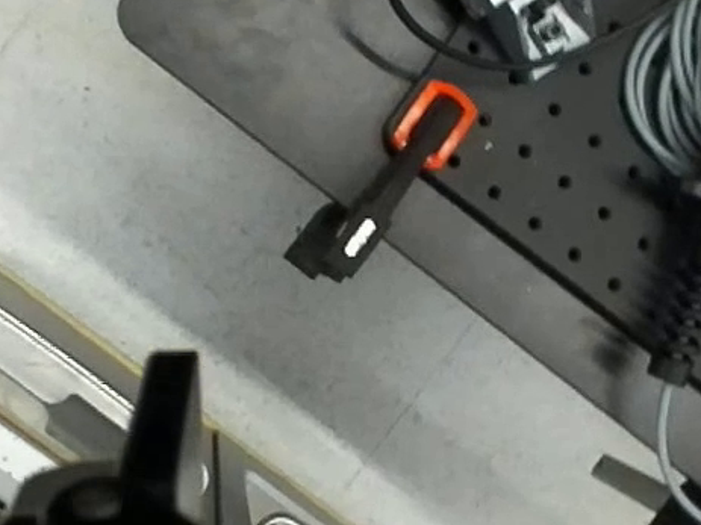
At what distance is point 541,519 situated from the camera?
4.340 feet

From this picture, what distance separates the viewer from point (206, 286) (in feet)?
4.178

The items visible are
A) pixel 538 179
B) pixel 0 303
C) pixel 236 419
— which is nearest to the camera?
pixel 538 179

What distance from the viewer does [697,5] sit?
0.588 meters

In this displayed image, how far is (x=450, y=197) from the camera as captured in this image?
1.870ft

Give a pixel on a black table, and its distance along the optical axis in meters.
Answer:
(317,17), 0.577 meters

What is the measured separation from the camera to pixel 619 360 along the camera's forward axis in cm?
57.8

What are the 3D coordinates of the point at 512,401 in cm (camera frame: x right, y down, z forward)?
(19.0, 16.4, 131.5)

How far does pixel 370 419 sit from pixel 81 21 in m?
0.572

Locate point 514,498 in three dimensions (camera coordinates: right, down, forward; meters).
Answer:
(0.192, 0.279, 1.318)

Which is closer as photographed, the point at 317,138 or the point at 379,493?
the point at 317,138

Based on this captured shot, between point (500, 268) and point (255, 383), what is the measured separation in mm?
743

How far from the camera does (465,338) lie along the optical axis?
1.306 m

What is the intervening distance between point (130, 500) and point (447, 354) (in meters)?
1.200

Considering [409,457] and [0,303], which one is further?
[409,457]

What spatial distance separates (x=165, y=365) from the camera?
14.6 centimetres

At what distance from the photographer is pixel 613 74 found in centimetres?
58.4

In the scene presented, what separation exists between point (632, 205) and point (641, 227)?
0.013 m
